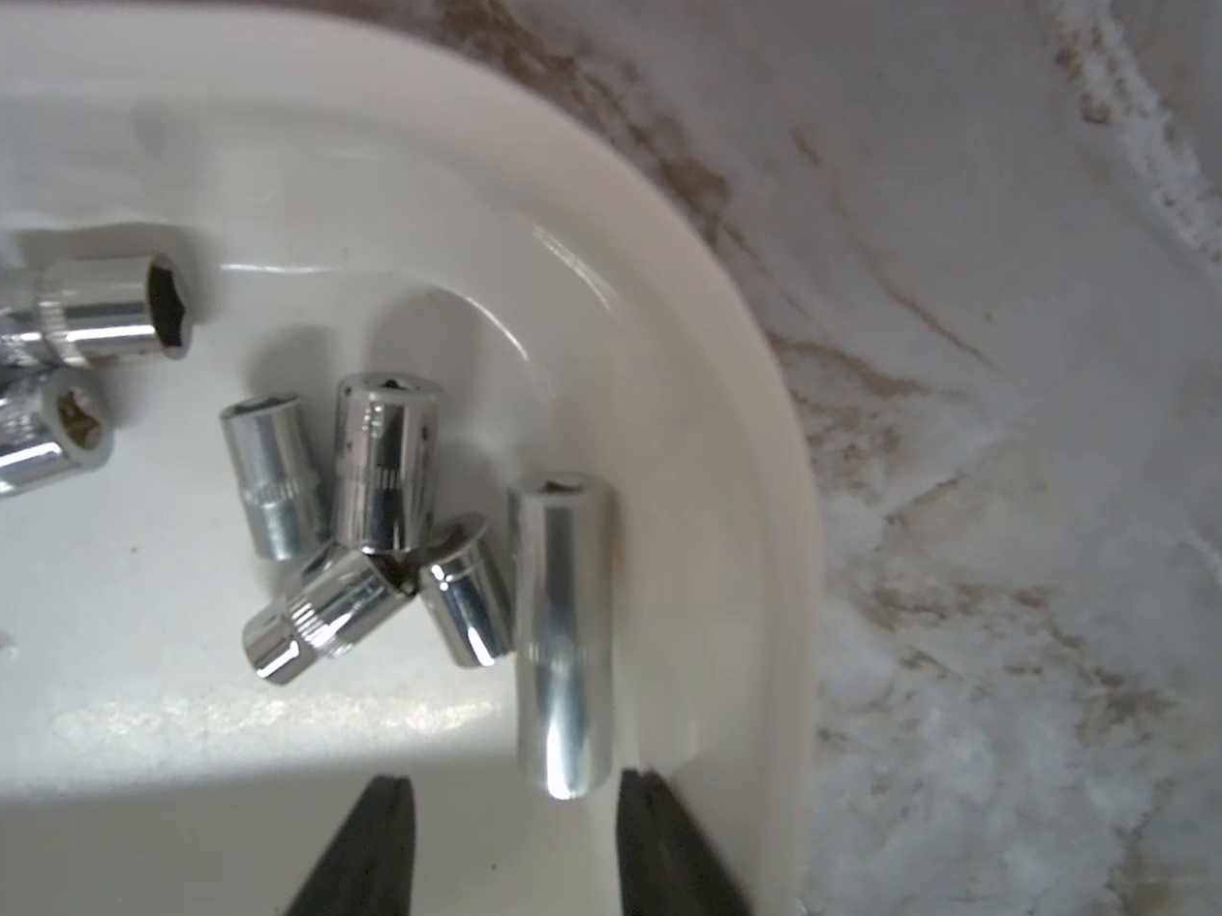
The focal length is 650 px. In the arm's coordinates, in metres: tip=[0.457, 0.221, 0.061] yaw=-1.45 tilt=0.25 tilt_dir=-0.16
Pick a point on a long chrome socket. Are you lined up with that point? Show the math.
Long chrome socket: pixel (562, 503)
Going straight down, the gripper lands at: (513, 702)
Error right in the image ~ 0.007 m
Error up in the image ~ 0.035 m
Image right, in the arm's axes = (cos(yaw), sin(yaw)) = (cos(-1.45), sin(-1.45)) = (0.121, -0.993)
Image up, in the arm's axes = (-sin(yaw), cos(yaw)) = (0.993, 0.121)
Move = error right * image right + error up * image up = 0.007 * (0.121, -0.993) + 0.035 * (0.993, 0.121) = (0.036, -0.003) m
New position = tip + move = (0.457, 0.221) + (0.036, -0.003) = (0.493, 0.218) m
Distance to move = sqrt(0.036**2 + (-0.003)**2) = 0.036 m
Lined up (within 0.02 m)? 0.036 >= 0.02, so no
